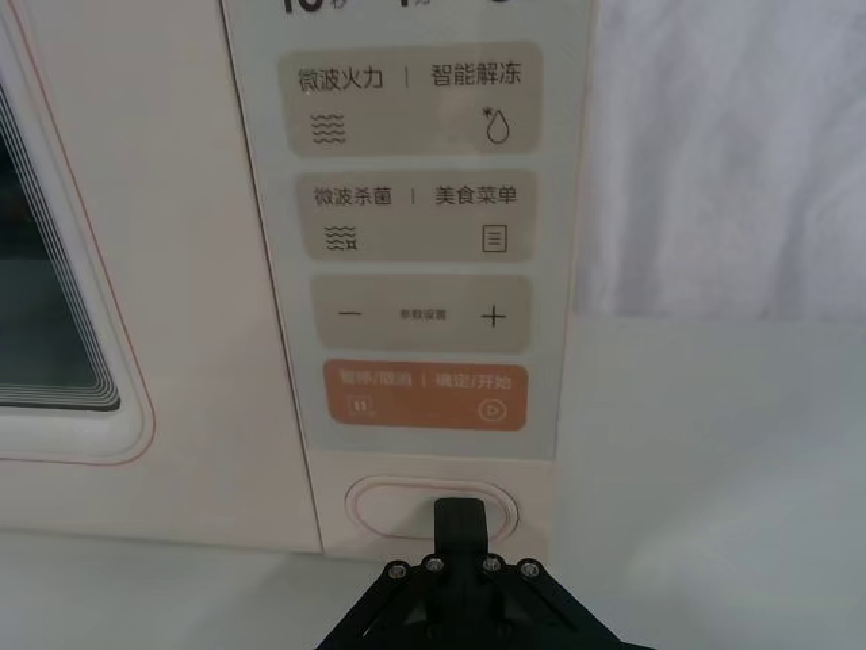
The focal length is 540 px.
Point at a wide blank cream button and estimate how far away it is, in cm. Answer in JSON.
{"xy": [407, 505], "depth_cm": 17.6}
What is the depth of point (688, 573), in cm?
20.0
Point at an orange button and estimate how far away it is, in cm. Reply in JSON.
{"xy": [422, 393], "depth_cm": 15.4}
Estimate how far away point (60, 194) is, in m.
0.140
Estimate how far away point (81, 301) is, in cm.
15.7
